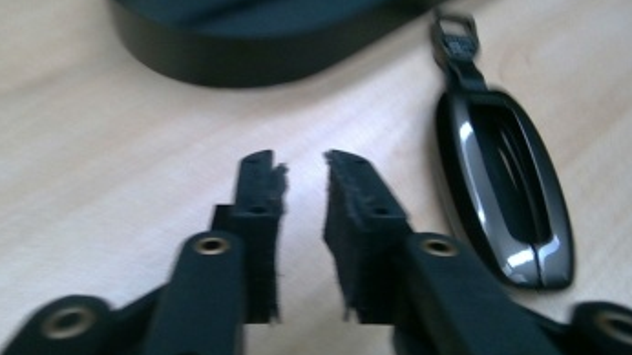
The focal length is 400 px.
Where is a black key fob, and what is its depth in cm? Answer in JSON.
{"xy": [503, 194], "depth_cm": 13.9}
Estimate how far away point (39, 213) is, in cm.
15.0
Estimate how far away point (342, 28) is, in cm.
17.7
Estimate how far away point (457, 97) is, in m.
0.162
